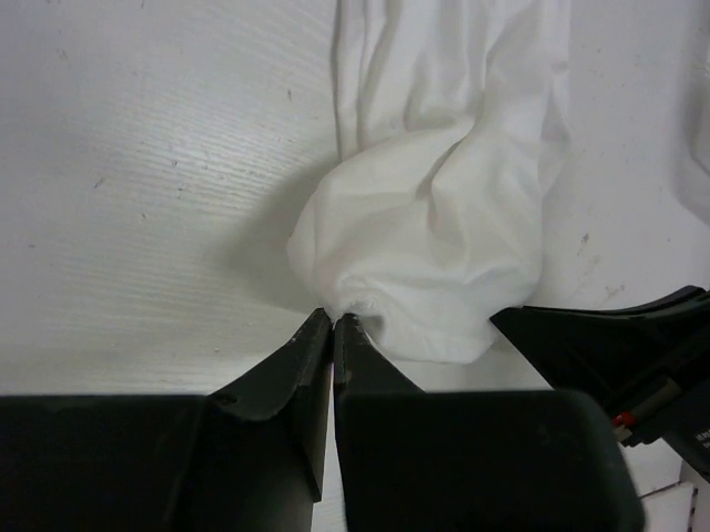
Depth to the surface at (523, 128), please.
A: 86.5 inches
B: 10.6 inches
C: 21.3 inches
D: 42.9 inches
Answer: B
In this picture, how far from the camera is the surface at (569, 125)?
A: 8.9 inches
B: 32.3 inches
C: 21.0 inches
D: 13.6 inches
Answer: D
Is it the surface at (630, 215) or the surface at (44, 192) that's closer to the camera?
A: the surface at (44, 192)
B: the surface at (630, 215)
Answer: A
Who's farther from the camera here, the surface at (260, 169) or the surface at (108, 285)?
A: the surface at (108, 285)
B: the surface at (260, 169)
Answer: B
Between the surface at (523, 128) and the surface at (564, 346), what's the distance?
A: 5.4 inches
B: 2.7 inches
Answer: A
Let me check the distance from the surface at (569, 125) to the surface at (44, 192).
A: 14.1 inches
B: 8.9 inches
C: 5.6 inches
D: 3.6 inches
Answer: A
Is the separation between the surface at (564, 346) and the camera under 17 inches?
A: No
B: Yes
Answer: B
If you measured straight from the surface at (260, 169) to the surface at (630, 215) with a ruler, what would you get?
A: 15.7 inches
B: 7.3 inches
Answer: A
